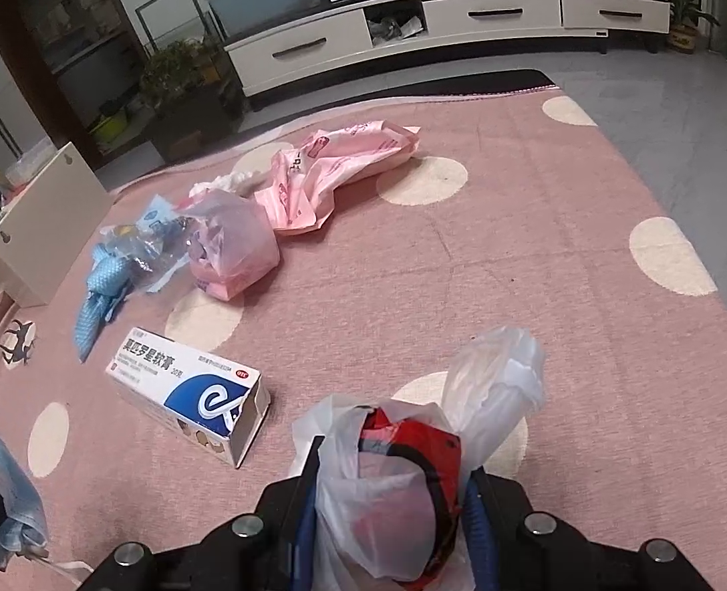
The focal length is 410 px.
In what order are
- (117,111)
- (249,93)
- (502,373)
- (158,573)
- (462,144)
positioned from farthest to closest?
1. (117,111)
2. (249,93)
3. (462,144)
4. (502,373)
5. (158,573)

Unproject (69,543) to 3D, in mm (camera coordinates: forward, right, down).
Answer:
(188, -208, 158)

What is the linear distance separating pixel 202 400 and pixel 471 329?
0.151m

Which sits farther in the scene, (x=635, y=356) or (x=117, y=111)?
(x=117, y=111)

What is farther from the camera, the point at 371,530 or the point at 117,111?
the point at 117,111

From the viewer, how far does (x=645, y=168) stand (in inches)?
34.69

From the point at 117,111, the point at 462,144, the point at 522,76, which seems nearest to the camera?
the point at 462,144

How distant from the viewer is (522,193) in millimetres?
276

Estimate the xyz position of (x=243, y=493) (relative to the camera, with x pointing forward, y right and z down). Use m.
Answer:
(0.191, -0.065, 0.100)

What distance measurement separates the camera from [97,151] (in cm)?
256.3

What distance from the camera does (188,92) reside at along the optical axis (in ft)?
5.605

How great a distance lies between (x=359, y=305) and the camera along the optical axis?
0.814 feet

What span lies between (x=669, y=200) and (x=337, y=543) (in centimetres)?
106.9

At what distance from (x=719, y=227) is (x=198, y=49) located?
6.901ft

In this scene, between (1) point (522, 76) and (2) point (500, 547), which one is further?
(1) point (522, 76)

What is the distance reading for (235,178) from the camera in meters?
0.358

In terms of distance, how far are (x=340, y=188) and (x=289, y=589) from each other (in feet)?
1.021

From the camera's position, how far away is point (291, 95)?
1.753 metres

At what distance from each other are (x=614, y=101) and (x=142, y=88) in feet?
6.747

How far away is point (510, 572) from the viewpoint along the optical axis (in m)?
0.058

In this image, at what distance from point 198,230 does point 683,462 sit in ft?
0.998

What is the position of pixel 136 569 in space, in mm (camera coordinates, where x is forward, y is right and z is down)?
(56, -45, 49)

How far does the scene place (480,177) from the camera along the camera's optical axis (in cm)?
29.9
